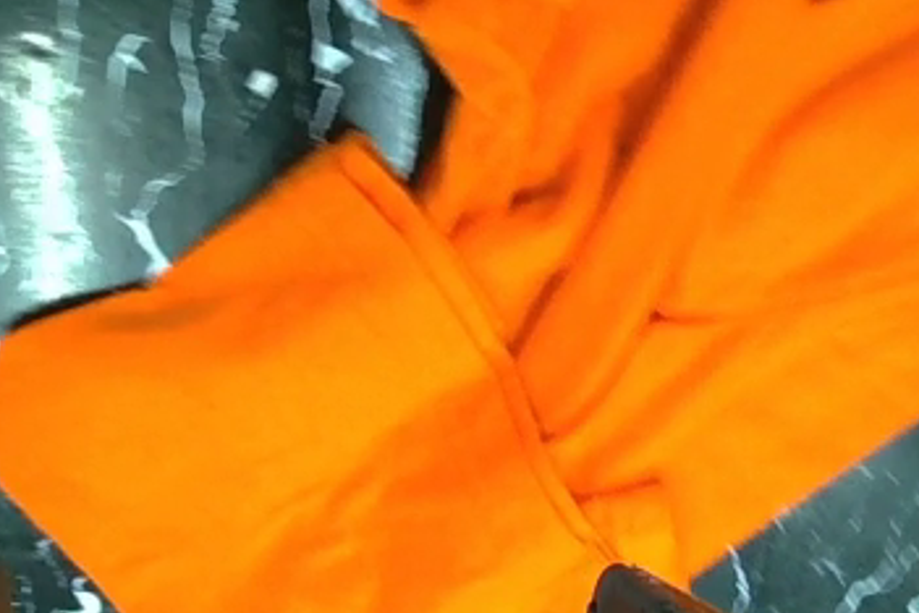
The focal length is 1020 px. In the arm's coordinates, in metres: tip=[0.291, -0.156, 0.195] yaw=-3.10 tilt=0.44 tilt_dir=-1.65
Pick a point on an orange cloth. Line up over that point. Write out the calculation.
Orange cloth: at (799, 69)
Where the gripper would land: (279, 277)
Gap right in the picture ~ 0.143 m
Gap up in the picture ~ 0.060 m
Picture right, in the arm's axes = (cos(yaw), sin(yaw)) = (cos(-3.10), sin(-3.10)) = (-0.999, -0.042)
Picture up, in the arm's axes = (-sin(yaw), cos(yaw)) = (0.042, -0.999)
Move = gap right * picture right + gap up * picture up = 0.143 * (-0.999, -0.042) + 0.060 * (0.042, -0.999) = (-0.140, -0.066) m
New position = tip + move = (0.291, -0.156) + (-0.140, -0.066) = (0.151, -0.222) m
Length of the move = sqrt((-0.140)**2 + (-0.066)**2) = 0.155 m
Lined up already (within 0.02 m)? 0.155 >= 0.02, so no
